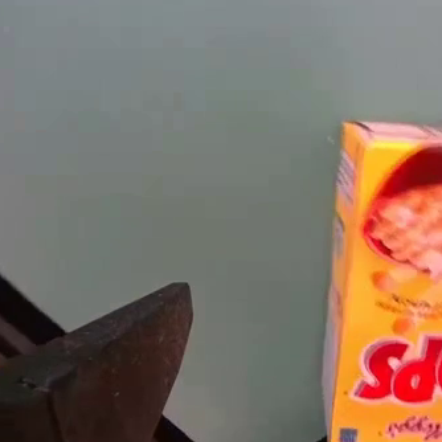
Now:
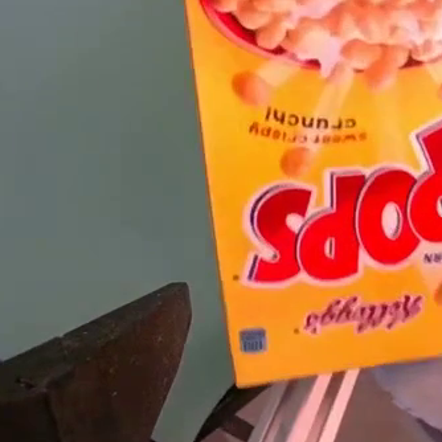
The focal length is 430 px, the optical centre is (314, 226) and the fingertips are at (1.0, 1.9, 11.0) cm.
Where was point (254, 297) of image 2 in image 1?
[355, 407]
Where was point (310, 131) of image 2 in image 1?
[415, 309]
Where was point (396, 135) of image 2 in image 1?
out of view
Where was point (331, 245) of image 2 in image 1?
[416, 380]
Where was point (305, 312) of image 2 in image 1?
[388, 422]
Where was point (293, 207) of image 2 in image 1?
[394, 353]
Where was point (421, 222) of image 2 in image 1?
out of view
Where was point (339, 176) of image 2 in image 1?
[430, 338]
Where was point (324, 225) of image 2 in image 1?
[414, 367]
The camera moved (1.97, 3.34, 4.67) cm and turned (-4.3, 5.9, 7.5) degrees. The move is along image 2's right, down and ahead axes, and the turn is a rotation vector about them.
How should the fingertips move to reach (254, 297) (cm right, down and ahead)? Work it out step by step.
Same point in image 1: (355, 407)
Lens distortion: small
With the camera's turn undone = (355, 407) rotated by (4.3, -5.9, -7.5) degrees = (331, 365)
Disparity in x = 331 - 254 = 77 px
Pixels from centre = 331 - 314 = 17 px
Depth = (focal length · move right - pixels from centre · move ahead) / disparity = (430 · 1.97 - 17 · 4.67) / 77 = (847.1 - 79.39) / 77 = 767.71 / 77 = 10.0 cm
Right of the camera = (x - centre x) · depth / focal length = (254 - 314) · 10.0 / 430 = -1.4 cm
Down from the camera = (y - centre y) · depth / focal length = (297 - 226) · 10.0 / 430 = 1.7 cm
Offset = (right, down, depth) - fingertips = (-1.4, 1.7, 10.0) - (1.0, 1.9, 11.0) = (-2.4, -0.2, -1.0) cm
Between the fingers? maybe
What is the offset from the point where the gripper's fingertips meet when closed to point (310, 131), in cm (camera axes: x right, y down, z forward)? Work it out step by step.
Same point in image 1: (415, 309)
Lens distortion: small
With the camera's turn undone = (415, 309) rotated by (4.3, -5.9, -7.5) degrees = (376, 264)
Disparity in y = 264 - 131 = 133 px
Pixels from centre = 264 - 226 = 38 px
Depth = (focal length · move down - pixels from centre · move ahead) / disparity = (430 · 3.34 - 38 · 4.67) / 133 = (1436.2 - 177.46) / 133 = 1258.74 / 133 = 9.5 cm
Right of the camera = (x - centre x) · depth / focal length = (310 - 314) · 9.5 / 430 = -0.1 cm
Down from the camera = (y - centre y) · depth / focal length = (131 - 226) · 9.5 / 430 = -2.1 cm
Offset = (right, down, depth) - fingertips = (-0.1, -2.1, 9.5) - (1.0, 1.9, 11.0) = (-1.1, -4.0, -1.5) cm
Between the fingers? no
